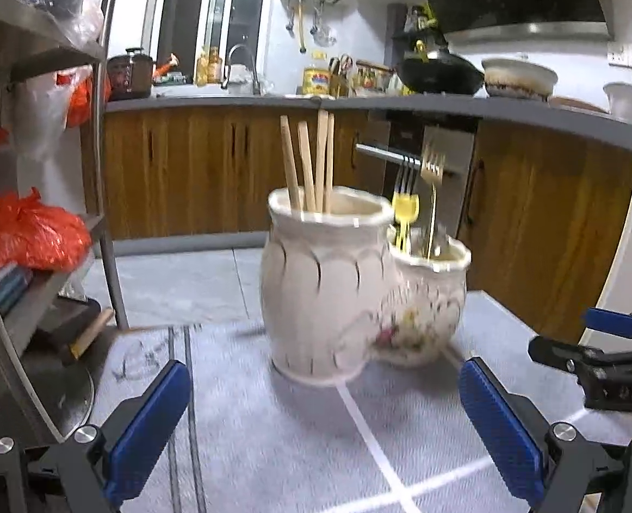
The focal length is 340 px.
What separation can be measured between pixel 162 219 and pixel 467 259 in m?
1.588

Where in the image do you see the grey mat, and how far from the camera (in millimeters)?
(304, 469), 174 millimeters

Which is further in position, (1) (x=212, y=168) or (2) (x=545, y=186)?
(1) (x=212, y=168)

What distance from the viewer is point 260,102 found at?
1.469 metres

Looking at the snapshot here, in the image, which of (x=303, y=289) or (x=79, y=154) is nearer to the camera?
(x=303, y=289)

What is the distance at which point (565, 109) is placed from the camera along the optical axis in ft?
1.325

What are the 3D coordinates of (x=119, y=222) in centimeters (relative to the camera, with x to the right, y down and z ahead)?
(-98.8, -18.1, 148.0)

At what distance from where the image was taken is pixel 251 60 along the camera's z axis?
186.6cm

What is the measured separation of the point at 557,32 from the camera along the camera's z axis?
2.526 ft

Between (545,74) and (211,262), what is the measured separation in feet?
5.180

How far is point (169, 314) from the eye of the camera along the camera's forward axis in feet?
3.830

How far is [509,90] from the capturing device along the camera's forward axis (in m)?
0.753

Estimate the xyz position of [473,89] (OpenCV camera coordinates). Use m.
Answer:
(0.589, -0.638, 1.055)

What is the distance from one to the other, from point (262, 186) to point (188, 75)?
1046mm

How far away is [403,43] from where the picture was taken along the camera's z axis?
1.683 meters

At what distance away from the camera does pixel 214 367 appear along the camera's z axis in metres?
0.250

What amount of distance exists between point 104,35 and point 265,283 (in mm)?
806

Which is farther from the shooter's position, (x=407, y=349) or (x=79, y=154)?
(x=79, y=154)

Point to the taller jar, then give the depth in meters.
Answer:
[326, 291], 0.201 meters
